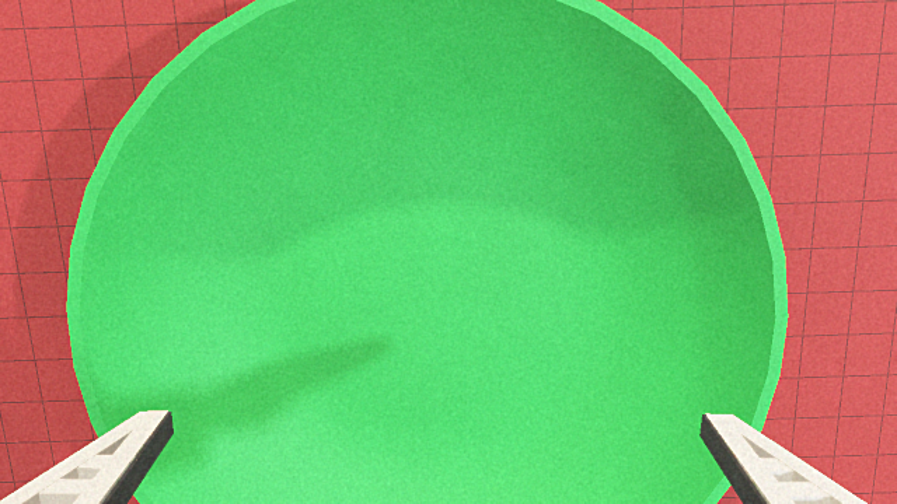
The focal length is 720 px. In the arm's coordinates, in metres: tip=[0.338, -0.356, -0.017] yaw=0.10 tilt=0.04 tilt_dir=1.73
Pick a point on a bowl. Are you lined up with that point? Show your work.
Bowl: pixel (428, 261)
Spot straight below the gripper: (439, 293)
Error right in the picture ≈ -0.003 m
Error up in the picture ≈ 0.009 m
Picture right, in the arm's axes = (cos(yaw), sin(yaw)) = (cos(0.10), sin(0.10)) = (0.995, 0.100)
Picture up, in the arm's axes = (-sin(yaw), cos(yaw)) = (-0.100, 0.995)
Move = error right × picture right + error up × picture up = -0.003 × (0.995, 0.100) + 0.009 × (-0.100, 0.995) = (-0.004, 0.009) m
Target = tip + move = (0.338, -0.356) + (-0.004, 0.009) = (0.334, -0.347) m
Distance to move = √((-0.004)² + 0.009²) = 0.010 m
Lined up (within 0.02 m)? 0.010 < 0.02, so yes
